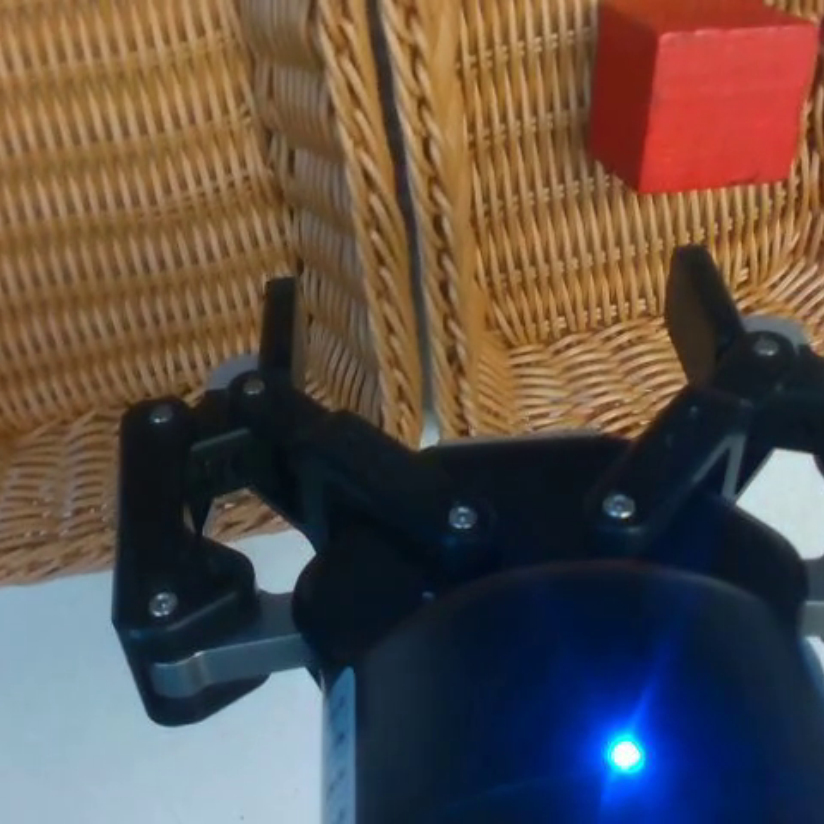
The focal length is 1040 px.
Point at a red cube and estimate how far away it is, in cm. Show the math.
Pixel: (701, 90)
Edges: (591, 96), (807, 96)
Apparent span = 807 − 591 = 216 px
Actual span ≈ 6.9 cm
Depth = focal length × actual span ÷ apparent span = 1040 × 6.9 ÷ 216 = 33.2 cm
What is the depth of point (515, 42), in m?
0.35
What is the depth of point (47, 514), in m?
0.39
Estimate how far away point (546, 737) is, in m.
0.10
